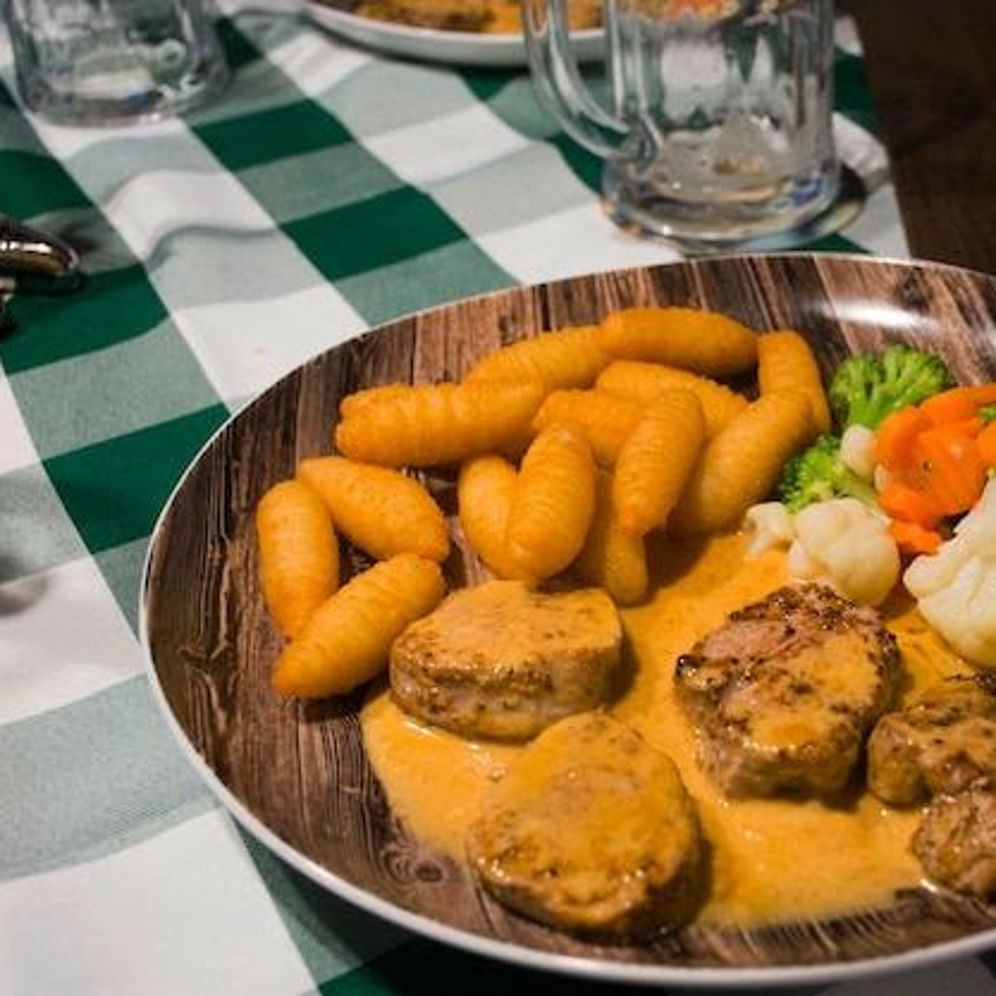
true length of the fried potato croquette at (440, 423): 59 millimetres
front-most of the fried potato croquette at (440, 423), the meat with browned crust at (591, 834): The meat with browned crust
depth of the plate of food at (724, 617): 590 millimetres
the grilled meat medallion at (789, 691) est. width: 58 millimetres
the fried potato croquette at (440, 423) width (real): 22 millimetres
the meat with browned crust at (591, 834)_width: 53 millimetres
